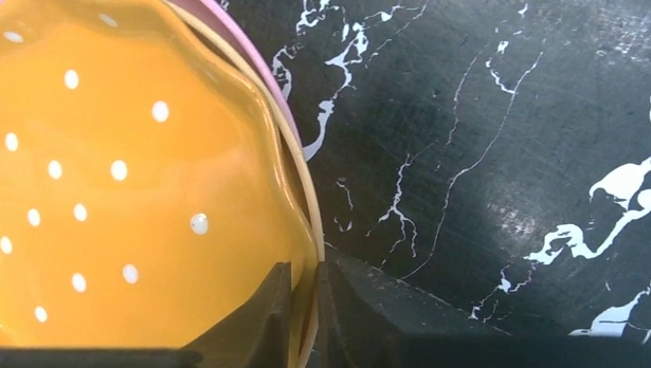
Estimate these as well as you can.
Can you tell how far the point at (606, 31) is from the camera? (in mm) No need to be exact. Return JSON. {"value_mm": 166}
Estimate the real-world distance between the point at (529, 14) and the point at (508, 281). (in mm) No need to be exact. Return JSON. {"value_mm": 106}
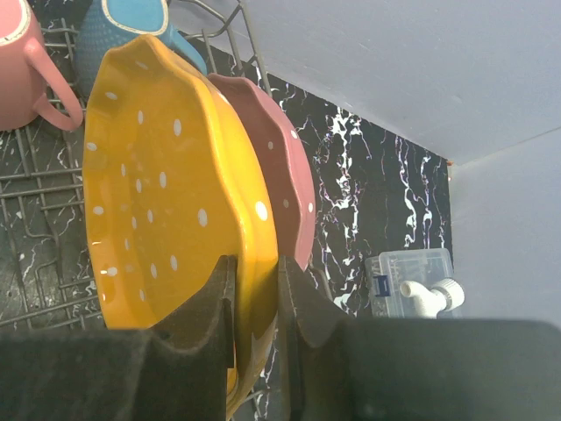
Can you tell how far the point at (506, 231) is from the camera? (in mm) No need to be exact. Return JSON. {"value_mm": 609}
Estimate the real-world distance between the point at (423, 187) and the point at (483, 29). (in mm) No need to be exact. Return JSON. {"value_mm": 263}
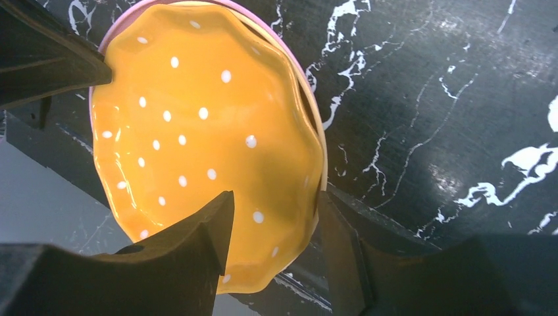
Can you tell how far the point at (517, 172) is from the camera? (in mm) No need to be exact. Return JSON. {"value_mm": 171}
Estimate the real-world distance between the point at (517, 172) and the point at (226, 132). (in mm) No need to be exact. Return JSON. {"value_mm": 182}
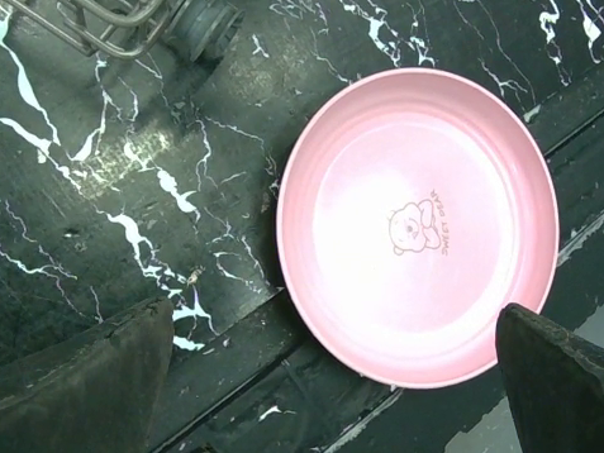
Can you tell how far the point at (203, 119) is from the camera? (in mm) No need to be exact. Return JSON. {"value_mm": 332}
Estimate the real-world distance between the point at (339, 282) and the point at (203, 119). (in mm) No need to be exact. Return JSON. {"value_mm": 128}
